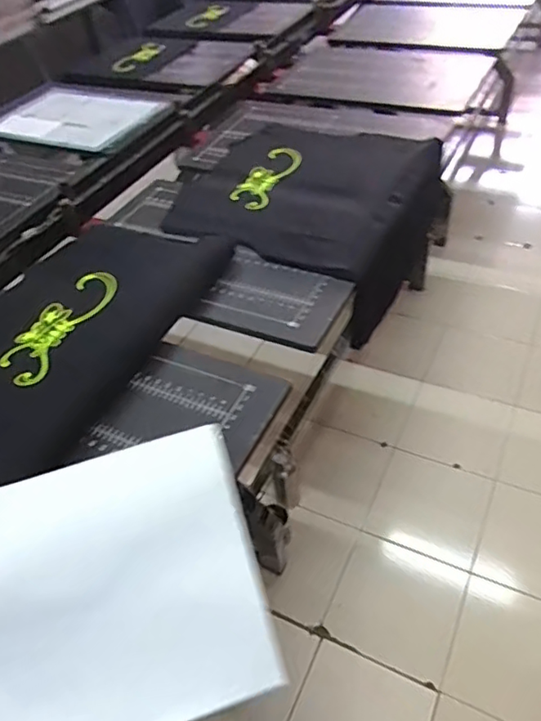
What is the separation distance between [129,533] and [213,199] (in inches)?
33.90

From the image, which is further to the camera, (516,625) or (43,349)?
(516,625)

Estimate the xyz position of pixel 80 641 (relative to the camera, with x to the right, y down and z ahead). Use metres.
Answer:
(-0.203, 0.300, 0.609)

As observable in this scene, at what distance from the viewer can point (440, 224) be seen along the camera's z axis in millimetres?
2610

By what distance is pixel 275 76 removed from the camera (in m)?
1.861

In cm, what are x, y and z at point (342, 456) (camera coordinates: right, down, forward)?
(23.5, 31.3, 185.4)

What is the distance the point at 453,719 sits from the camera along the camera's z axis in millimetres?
1315

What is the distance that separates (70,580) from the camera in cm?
63.5

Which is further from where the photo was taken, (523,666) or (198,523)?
(523,666)

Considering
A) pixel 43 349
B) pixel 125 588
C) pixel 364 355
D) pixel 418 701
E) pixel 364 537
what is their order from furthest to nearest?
pixel 364 355, pixel 364 537, pixel 418 701, pixel 43 349, pixel 125 588

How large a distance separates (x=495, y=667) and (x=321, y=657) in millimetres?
422

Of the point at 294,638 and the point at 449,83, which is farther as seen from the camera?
the point at 449,83

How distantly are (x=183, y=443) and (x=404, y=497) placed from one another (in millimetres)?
1208

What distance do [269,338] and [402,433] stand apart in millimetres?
1032

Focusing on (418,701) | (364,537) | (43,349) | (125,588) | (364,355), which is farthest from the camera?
(364,355)

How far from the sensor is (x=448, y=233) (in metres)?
2.763

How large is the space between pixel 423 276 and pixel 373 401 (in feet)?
2.832

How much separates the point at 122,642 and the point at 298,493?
49.91 inches

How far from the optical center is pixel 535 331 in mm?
2373

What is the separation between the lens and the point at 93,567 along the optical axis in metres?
0.644

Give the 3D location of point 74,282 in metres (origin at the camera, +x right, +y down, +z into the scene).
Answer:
(-0.369, -0.147, 1.072)

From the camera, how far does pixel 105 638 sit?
0.612 m

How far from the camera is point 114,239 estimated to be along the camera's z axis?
1143 millimetres
